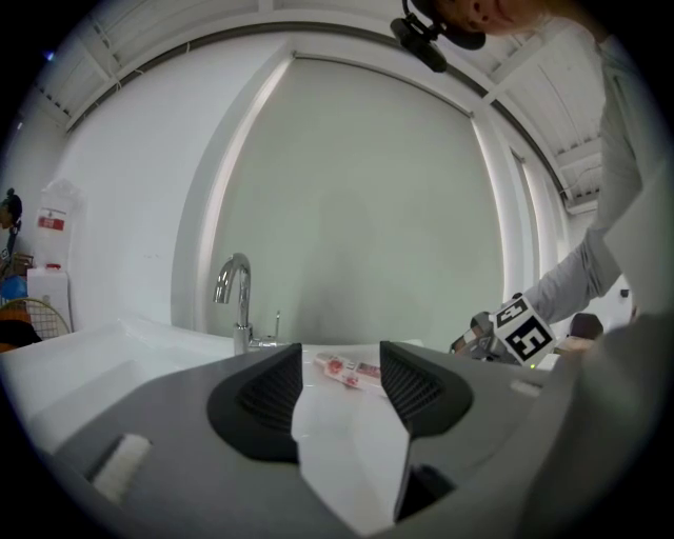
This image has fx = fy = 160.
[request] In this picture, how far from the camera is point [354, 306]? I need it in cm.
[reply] 56.2 centimeters
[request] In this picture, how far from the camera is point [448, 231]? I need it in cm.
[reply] 67.3 centimeters
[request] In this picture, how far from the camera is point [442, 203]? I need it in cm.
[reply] 68.0 centimeters
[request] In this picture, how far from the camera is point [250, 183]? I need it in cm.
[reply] 51.9 centimeters
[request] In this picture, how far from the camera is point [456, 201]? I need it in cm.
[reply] 70.3 centimeters
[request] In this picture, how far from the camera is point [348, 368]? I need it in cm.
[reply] 30.2 centimeters
